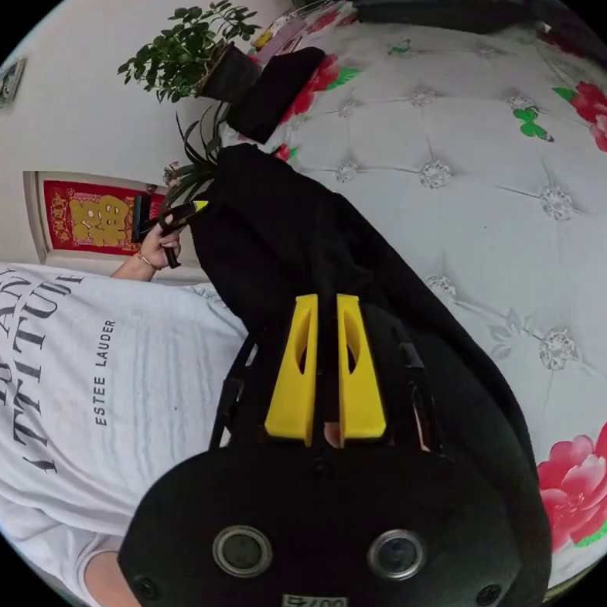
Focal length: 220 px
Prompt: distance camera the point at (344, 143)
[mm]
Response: 281 mm

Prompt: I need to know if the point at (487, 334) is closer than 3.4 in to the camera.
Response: no

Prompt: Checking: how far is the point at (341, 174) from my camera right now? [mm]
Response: 290 mm

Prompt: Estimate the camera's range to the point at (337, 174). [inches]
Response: 11.6 in

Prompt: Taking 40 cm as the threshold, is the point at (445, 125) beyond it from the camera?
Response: no

